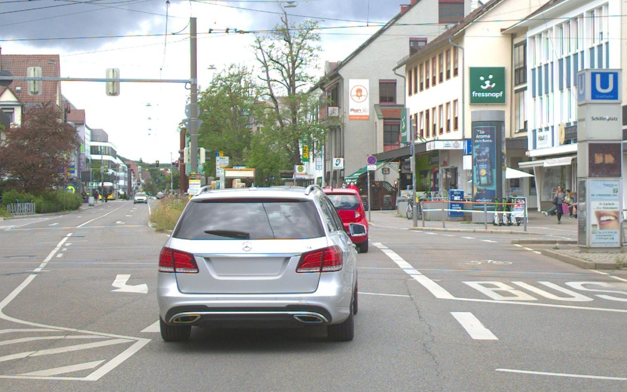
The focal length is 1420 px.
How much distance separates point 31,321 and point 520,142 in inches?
2368

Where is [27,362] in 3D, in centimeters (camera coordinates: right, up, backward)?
(-244, -141, -1214)

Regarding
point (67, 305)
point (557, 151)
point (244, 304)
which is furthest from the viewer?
point (557, 151)

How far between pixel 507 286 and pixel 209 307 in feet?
32.6

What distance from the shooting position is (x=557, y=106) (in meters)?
71.6

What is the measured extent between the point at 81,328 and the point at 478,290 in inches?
285

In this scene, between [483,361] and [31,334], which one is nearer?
[483,361]

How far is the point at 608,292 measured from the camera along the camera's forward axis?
20.4m

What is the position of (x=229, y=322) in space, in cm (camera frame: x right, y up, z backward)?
(-72, -108, -1222)

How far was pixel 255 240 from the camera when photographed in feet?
40.3

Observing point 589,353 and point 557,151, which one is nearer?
point 589,353

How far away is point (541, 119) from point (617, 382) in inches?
2518

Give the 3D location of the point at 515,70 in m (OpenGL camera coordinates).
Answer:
(11.00, 6.79, -77.28)

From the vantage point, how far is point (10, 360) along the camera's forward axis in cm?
1225

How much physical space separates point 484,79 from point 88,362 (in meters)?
66.4

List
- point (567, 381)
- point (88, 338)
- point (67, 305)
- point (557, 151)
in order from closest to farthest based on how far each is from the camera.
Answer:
point (567, 381) < point (88, 338) < point (67, 305) < point (557, 151)

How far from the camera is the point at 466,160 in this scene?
3103 inches

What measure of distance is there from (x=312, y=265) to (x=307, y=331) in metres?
0.75

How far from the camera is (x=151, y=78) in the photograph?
53.2 metres

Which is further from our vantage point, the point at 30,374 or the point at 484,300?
the point at 484,300

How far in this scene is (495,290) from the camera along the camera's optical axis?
66.4 feet

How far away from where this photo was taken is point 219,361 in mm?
12206

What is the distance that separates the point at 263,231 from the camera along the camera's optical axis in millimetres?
12323
